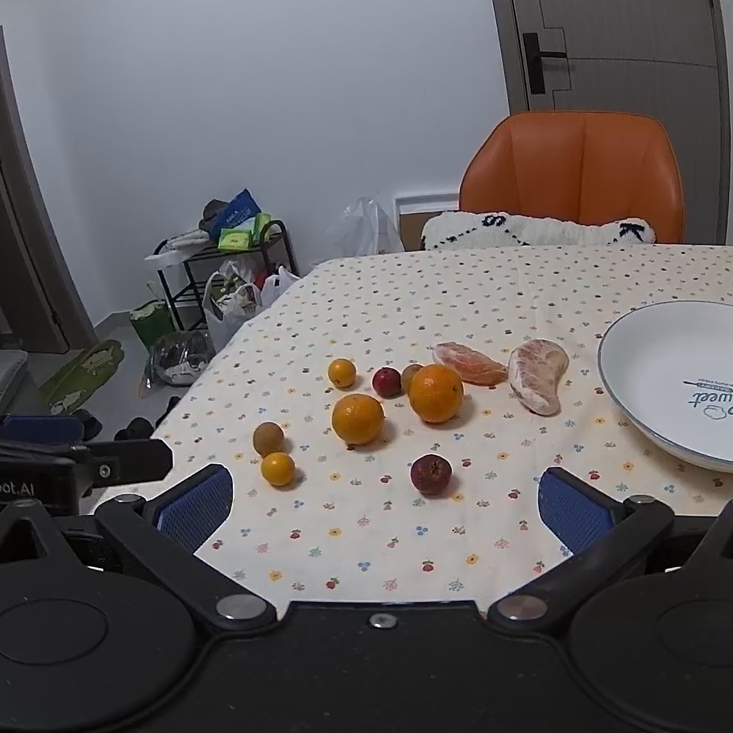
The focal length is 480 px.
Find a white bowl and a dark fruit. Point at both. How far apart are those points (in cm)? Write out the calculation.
White bowl: at (720, 384), depth ~ 32.0 cm
Dark fruit: at (431, 474), depth ~ 29.7 cm
Gap in the image plane ~ 24.8 cm
Depth gap = 32.0 - 29.7 = 2.3 cm
Straight-line distance = sqrt(gap in the image plane**2 + depth gap**2) = sqrt(24.8**2 + 2.3**2) = 24.9 cm
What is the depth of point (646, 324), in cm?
36.8
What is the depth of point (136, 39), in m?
1.650
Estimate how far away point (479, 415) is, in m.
0.363
